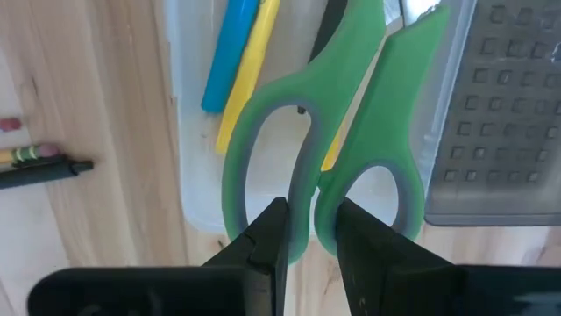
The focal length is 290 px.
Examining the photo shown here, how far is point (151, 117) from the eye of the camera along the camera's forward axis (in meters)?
0.165

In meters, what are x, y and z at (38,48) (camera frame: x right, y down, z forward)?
(-0.127, -0.058, 0.146)

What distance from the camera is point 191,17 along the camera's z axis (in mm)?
150

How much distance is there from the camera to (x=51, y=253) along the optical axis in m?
0.187

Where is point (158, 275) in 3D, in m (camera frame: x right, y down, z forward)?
(-0.015, 0.014, 0.035)

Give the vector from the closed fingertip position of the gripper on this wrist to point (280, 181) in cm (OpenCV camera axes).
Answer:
(-1.2, -0.4, 7.8)

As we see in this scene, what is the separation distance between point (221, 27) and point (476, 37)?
0.150 m

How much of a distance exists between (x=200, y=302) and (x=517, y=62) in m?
0.226

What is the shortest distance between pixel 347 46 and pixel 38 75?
166mm

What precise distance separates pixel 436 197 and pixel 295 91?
17.0 centimetres

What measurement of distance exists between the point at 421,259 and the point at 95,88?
175 mm

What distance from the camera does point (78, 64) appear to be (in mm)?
151

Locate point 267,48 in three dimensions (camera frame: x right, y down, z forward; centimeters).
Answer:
(-0.8, -6.2, 15.8)

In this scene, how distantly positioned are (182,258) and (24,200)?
4.04 inches

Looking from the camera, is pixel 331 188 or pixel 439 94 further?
pixel 439 94

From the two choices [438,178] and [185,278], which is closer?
[185,278]

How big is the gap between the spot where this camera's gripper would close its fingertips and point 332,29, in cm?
10.2

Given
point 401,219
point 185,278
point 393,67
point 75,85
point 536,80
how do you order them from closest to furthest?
point 185,278
point 393,67
point 401,219
point 75,85
point 536,80

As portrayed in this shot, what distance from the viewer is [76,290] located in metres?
0.035

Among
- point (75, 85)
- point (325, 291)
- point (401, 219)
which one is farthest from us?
point (325, 291)

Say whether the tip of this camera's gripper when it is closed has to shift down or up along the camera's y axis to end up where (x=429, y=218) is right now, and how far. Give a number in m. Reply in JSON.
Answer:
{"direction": "down", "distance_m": 0.025}

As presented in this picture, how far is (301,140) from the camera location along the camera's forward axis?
18.0cm

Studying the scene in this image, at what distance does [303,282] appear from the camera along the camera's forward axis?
0.222 meters

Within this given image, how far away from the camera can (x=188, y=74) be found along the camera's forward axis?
0.159 meters

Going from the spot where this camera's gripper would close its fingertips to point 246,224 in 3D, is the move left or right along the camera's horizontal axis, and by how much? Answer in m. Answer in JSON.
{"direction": "left", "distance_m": 0.023}

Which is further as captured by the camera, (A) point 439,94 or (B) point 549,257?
(B) point 549,257

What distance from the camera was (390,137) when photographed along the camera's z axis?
0.291 ft
